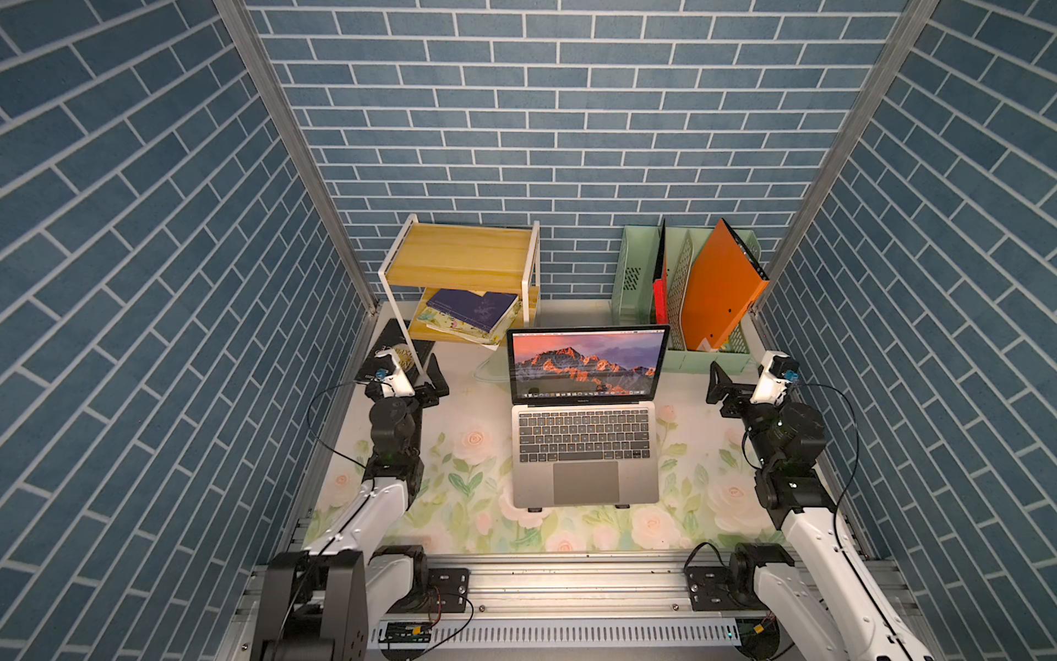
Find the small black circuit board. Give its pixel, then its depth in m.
(418, 632), 0.724 m
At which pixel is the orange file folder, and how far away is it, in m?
(730, 287), 0.863 m
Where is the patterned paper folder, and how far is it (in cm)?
(685, 256), 106.0 cm
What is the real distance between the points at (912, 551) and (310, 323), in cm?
132.4
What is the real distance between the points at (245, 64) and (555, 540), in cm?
108.3
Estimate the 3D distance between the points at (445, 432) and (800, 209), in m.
1.033
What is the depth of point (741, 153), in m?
0.921
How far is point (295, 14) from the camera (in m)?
0.720
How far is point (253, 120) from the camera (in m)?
0.778
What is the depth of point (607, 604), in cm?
74.0
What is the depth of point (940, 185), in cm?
68.1
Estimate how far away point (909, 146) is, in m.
0.754
